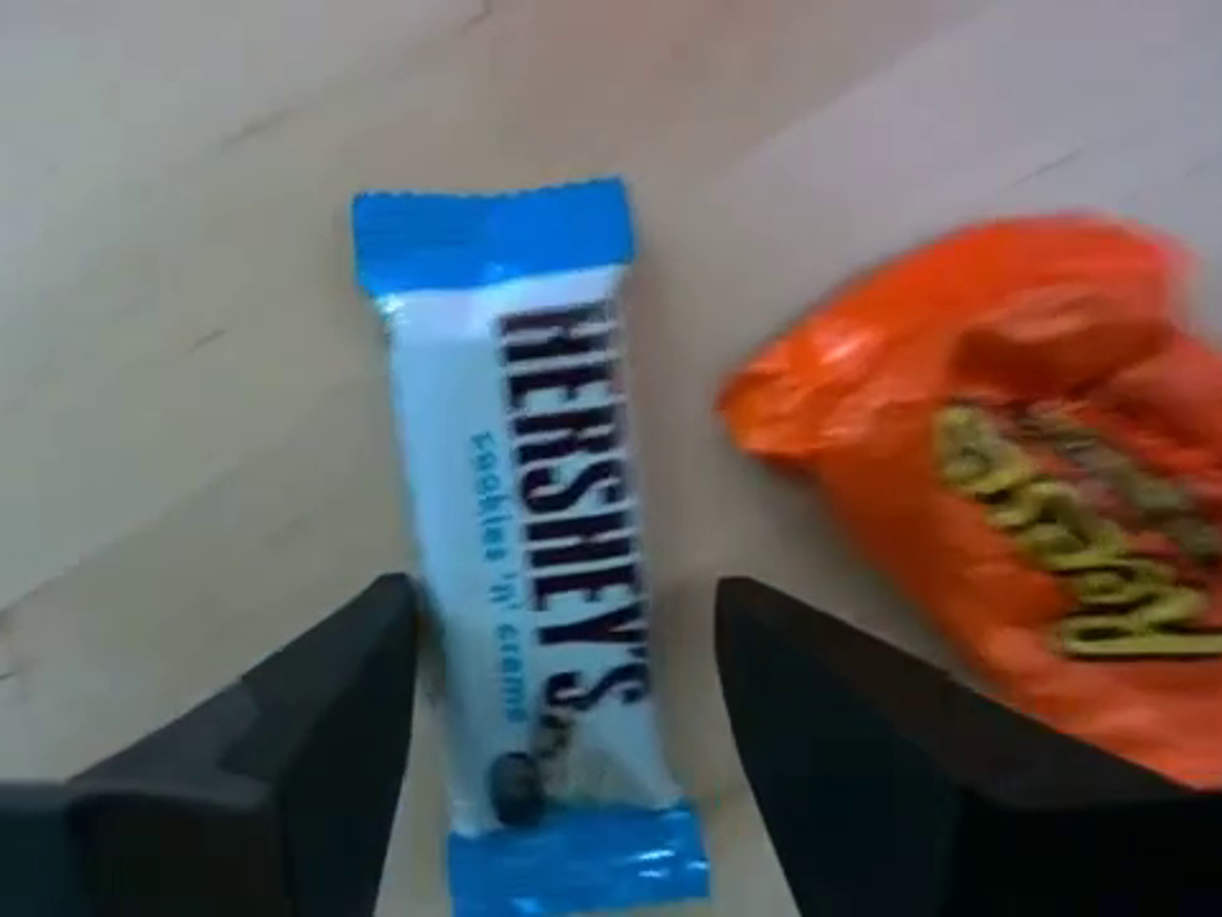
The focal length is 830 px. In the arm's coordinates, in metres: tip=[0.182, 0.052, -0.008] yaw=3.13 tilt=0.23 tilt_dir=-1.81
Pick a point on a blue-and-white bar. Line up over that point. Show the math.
Blue-and-white bar: pixel (528, 533)
Going straight down, the gripper lands at: (569, 609)
Offset right in the image: about -0.006 m
Offset up in the image: about 0.012 m
Image right, in the arm's axes = (cos(yaw), sin(yaw)) = (cos(3.13), sin(3.13)) = (-1.000, 0.012)
Image up, in the arm's axes = (-sin(yaw), cos(yaw)) = (-0.012, -1.000)
Move = offset right * image right + offset up * image up = -0.006 * (-1.000, 0.012) + 0.012 * (-0.012, -1.000) = (0.006, -0.012) m
Goal = tip + move = (0.182, 0.052) + (0.006, -0.012) = (0.188, 0.040) m
Length of the move = sqrt(0.006^2 + (-0.012)^2) = 0.013 m
Lined up before the move (within 0.02 m)? 0.013 < 0.02, so yes
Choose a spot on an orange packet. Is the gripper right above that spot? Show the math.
Orange packet: pixel (1062, 497)
Going straight down, the gripper lands at: (569, 609)
Offset right in the image: about 0.056 m
Offset up in the image: about 0.017 m
Image right, in the arm's axes = (cos(yaw), sin(yaw)) = (cos(3.13), sin(3.13)) = (-1.000, 0.012)
Image up, in the arm's axes = (-sin(yaw), cos(yaw)) = (-0.012, -1.000)
Move = offset right * image right + offset up * image up = 0.056 * (-1.000, 0.012) + 0.017 * (-0.012, -1.000) = (-0.056, -0.016) m
Goal = tip + move = (0.182, 0.052) + (-0.056, -0.016) = (0.126, 0.036) m
Length of the move = sqrt((-0.056)^2 + (-0.016)^2) = 0.058 m
Lined up (within 0.02 m)? 0.058 >= 0.02, so no
